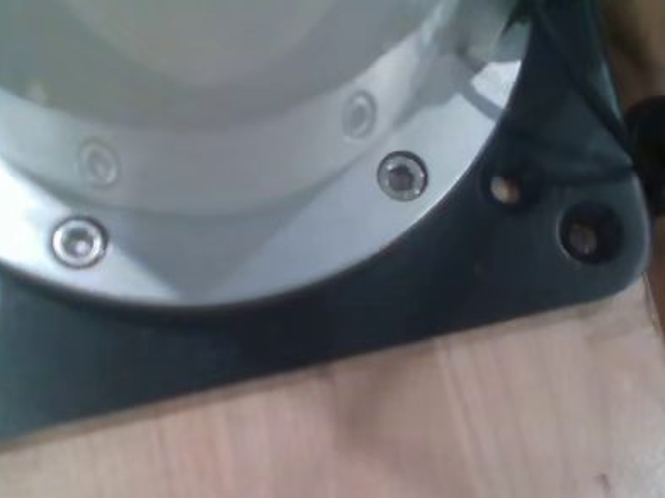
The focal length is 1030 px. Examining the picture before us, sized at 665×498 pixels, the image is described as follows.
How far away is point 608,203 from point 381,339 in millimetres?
50

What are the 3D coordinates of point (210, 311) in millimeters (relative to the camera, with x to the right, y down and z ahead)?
(-21, 11, 177)

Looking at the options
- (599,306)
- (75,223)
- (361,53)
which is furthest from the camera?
(599,306)

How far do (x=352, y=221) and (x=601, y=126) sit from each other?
5.4 centimetres

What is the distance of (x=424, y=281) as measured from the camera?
0.186m

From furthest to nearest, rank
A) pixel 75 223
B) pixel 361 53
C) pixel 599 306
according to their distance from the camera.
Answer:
pixel 599 306
pixel 75 223
pixel 361 53

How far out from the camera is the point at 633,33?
41.86 inches

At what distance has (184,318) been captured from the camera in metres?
0.180

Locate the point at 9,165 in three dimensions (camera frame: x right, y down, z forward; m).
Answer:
(-0.051, -0.013, 0.171)

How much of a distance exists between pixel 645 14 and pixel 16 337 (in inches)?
39.31

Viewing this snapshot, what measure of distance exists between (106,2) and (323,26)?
2.7 centimetres

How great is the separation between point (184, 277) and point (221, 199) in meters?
0.014

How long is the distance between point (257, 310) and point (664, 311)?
883 mm

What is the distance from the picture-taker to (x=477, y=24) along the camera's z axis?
0.565ft

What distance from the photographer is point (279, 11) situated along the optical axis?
12.0 cm

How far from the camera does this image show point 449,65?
179mm

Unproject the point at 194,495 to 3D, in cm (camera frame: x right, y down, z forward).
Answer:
(-2.4, 4.3, 17.9)

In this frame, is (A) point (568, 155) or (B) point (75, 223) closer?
(B) point (75, 223)

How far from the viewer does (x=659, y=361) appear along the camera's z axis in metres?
0.192

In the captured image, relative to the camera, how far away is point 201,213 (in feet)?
0.562

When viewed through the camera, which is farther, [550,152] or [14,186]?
[550,152]

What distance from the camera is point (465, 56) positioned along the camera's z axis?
0.180 meters

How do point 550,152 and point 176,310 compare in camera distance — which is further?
point 550,152
